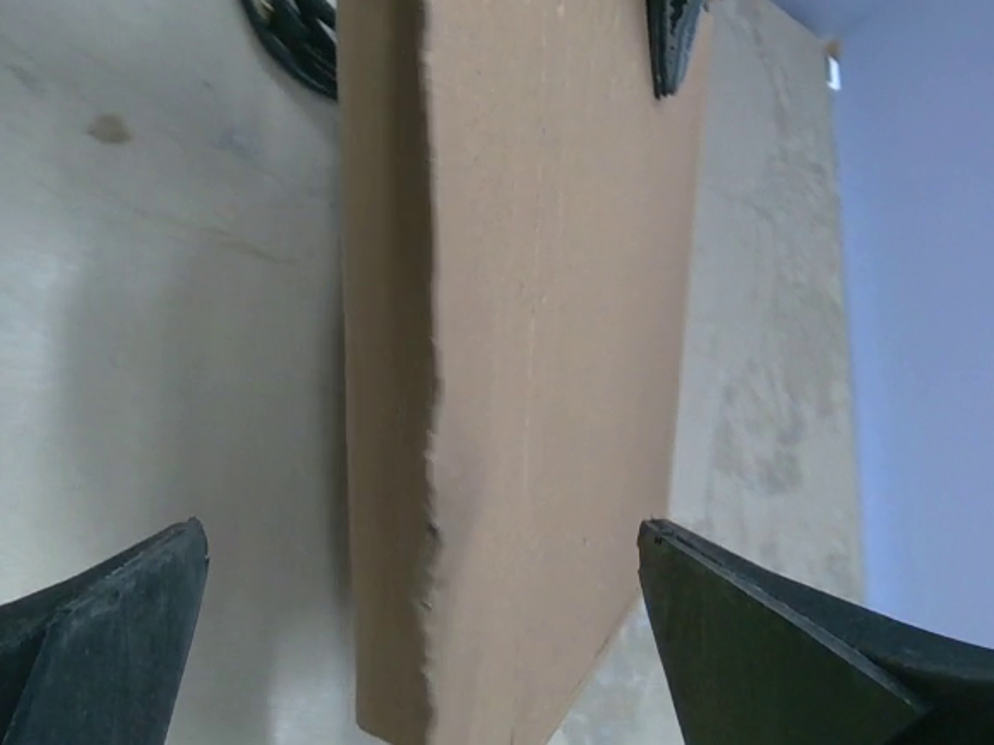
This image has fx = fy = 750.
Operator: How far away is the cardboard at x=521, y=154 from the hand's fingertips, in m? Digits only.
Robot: 0.084
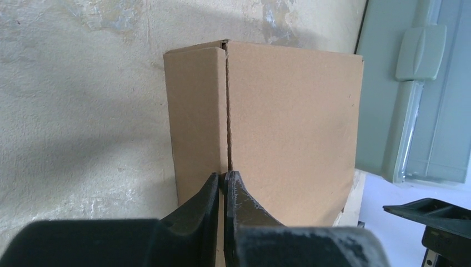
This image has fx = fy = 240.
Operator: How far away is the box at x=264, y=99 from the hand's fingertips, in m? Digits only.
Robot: 0.057
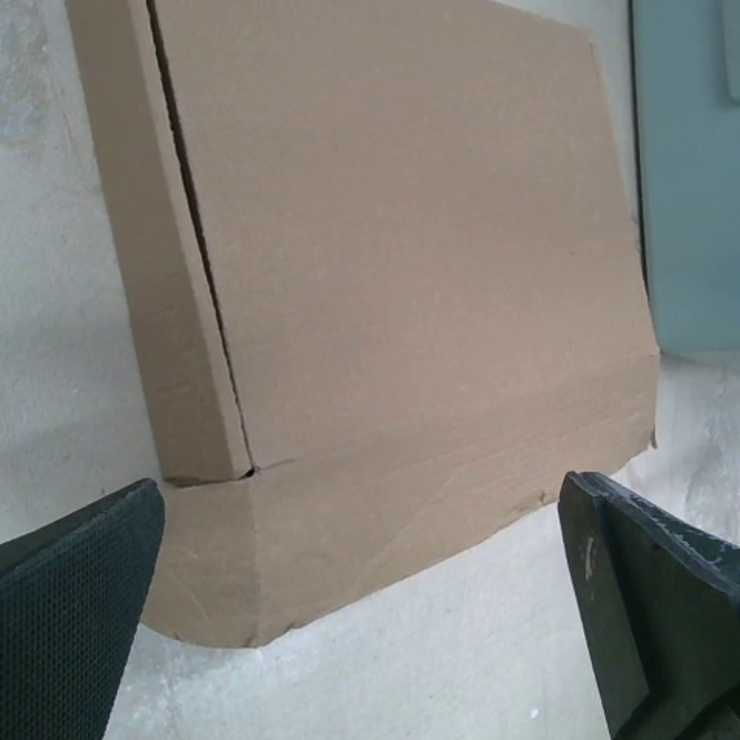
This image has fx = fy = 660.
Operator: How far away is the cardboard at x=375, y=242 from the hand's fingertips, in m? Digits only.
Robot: 0.122
